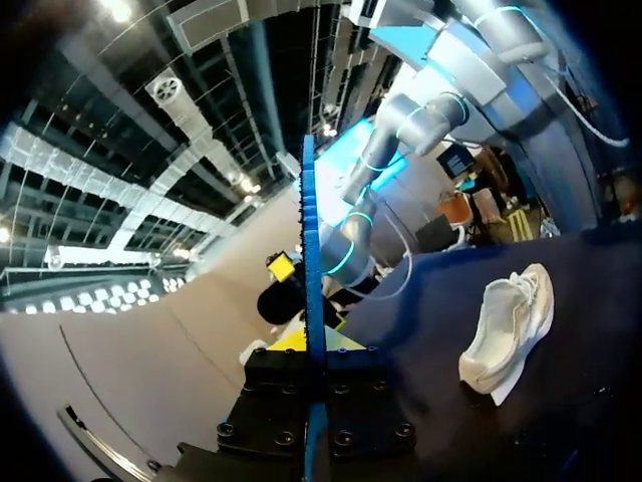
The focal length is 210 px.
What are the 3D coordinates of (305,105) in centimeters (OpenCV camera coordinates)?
(-41.8, -426.1, 544.8)

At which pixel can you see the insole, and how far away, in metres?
(309,261), 0.090 metres

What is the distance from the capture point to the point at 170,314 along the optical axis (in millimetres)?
1860

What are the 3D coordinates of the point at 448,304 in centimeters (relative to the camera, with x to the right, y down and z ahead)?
(37.3, 16.9, 51.2)

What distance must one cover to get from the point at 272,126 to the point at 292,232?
427.7cm

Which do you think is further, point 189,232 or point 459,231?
point 189,232

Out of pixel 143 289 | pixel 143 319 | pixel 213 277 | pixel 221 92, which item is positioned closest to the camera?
pixel 143 319

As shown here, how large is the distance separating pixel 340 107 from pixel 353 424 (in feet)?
24.58

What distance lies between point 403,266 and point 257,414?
1.11 metres

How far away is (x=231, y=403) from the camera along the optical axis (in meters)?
1.69

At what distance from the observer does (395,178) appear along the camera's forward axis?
210.3 cm

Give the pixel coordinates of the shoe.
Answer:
(507, 326)

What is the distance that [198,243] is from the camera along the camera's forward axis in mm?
6502

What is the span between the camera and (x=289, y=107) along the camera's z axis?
16.827ft

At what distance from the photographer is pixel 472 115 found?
17.99 inches

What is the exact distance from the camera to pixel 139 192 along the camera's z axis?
10.853ft

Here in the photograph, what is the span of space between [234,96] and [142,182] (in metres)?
2.90

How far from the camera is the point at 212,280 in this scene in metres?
2.63

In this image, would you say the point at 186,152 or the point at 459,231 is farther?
the point at 186,152
